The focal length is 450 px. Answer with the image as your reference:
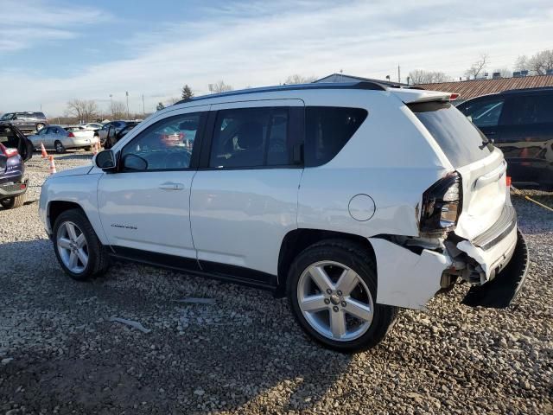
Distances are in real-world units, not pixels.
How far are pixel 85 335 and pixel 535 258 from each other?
15.2 ft

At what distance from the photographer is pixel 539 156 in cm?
737

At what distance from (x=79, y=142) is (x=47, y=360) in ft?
72.4

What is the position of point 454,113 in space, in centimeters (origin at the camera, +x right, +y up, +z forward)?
(136, 72, 341)

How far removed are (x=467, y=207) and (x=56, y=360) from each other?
3030mm

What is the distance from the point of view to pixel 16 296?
438cm

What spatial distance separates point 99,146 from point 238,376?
979 inches

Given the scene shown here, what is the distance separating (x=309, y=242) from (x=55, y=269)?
133 inches

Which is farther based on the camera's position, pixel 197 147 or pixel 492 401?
pixel 197 147

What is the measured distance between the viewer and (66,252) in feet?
16.1

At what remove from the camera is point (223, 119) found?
371cm

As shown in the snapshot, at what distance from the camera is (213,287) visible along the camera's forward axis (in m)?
4.47

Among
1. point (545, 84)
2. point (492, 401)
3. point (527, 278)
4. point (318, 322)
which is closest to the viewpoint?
point (492, 401)

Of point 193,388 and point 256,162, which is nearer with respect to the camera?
point 193,388

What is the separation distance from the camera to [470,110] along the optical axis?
27.2ft

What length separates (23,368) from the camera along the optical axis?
3117 millimetres

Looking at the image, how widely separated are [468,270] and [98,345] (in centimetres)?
272

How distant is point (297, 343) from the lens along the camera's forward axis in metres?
3.37

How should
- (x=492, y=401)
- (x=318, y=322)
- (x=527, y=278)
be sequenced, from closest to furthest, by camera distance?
(x=492, y=401) → (x=318, y=322) → (x=527, y=278)

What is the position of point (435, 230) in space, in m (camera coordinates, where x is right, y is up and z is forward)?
(0.96, -0.14, 2.70)

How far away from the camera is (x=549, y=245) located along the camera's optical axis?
17.6ft

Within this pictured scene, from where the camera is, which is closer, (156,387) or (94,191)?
(156,387)

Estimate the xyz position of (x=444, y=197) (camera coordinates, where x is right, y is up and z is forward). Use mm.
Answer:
(1008, 60, 2680)
